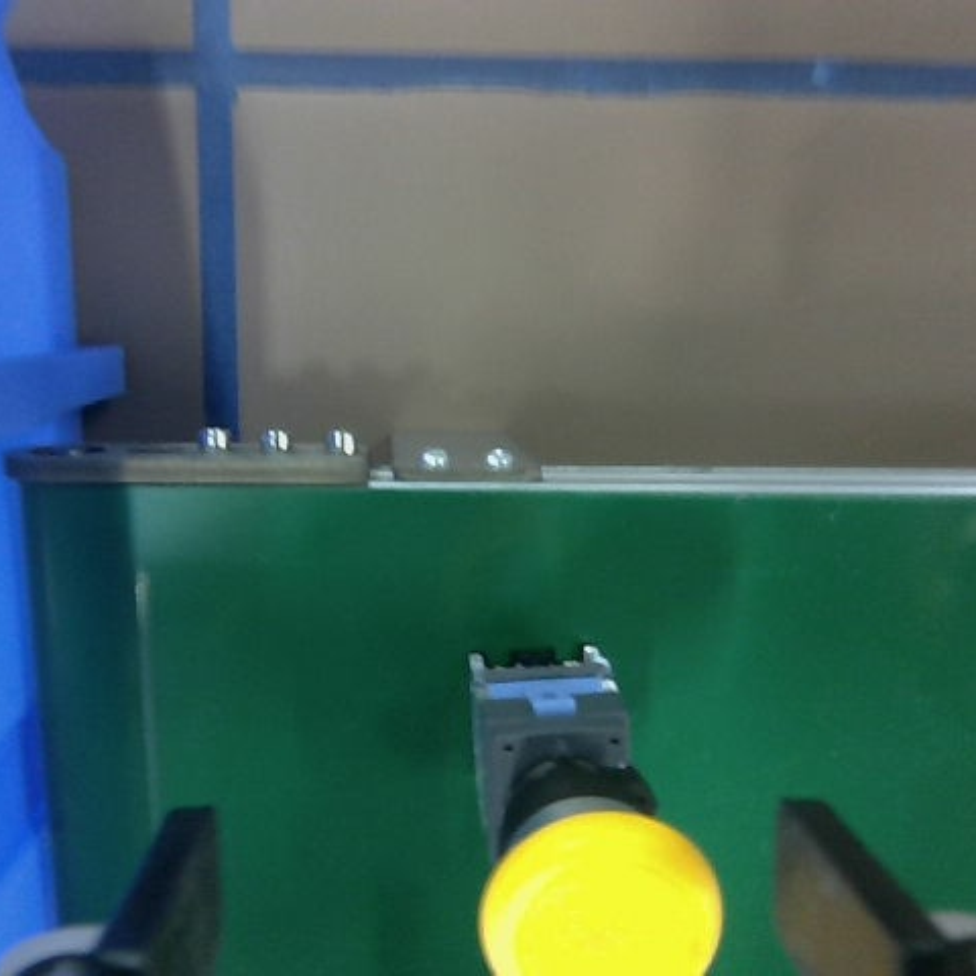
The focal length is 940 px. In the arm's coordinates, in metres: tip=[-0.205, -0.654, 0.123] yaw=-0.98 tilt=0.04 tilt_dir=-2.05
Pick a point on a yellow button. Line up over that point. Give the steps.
Yellow button: pixel (606, 893)
Where the gripper would land: (477, 760)
Error right in the picture: about 0.017 m
Error up in the picture: about -0.004 m
Picture right, in the arm's axes = (cos(yaw), sin(yaw)) = (cos(-0.98), sin(-0.98)) = (0.557, -0.830)
Picture up, in the arm's axes = (-sin(yaw), cos(yaw)) = (0.830, 0.557)
Move = error right * picture right + error up * picture up = 0.017 * (0.557, -0.830) + (-0.004) * (0.830, 0.557) = (0.006, -0.016) m
Goal = tip + move = (-0.205, -0.654) + (0.006, -0.016) = (-0.199, -0.670) m
Length of the move = sqrt(0.006^2 + (-0.016)^2) = 0.017 m
Lined up to begin with (within 0.02 m)? 0.017 < 0.02, so yes
